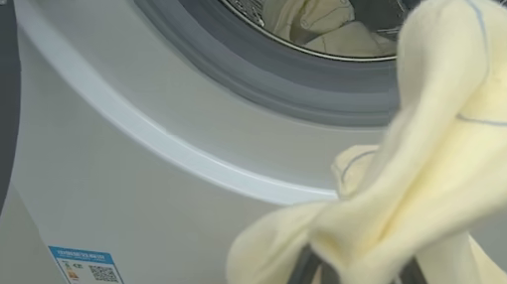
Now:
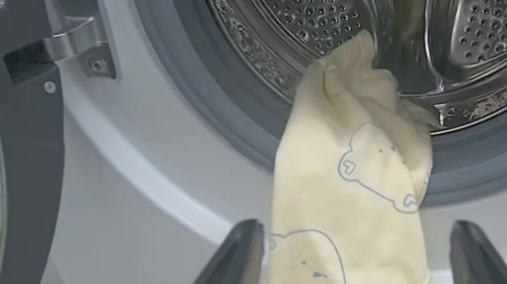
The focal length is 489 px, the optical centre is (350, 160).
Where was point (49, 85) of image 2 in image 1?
out of view
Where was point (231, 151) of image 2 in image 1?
[194, 71]
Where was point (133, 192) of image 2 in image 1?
[96, 116]
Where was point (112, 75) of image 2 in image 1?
out of view
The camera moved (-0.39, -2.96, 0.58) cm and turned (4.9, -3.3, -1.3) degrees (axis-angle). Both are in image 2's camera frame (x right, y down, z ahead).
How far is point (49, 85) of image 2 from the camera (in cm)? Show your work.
Same point in image 1: out of view, so can't triangulate
Depth by eye ≈ 28.3 cm
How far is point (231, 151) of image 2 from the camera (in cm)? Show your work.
Same point in image 1: (194, 71)
Lens distortion: small
With the camera's turn undone = (194, 71) rotated by (-4.9, 3.3, 1.3) degrees = (228, 112)
Shift in y = 112 - 151 = -39 px
Pixels from centre = 112 - 160 = -48 px
Depth = (focal length * move down - pixels from centre * move ahead) / shift = (489 * (-2.96) - (-48) * 0.58) / (-39) = (-1447.44 - (-27.84)) / (-39) = -1419.6 / (-39) = 36.4 cm
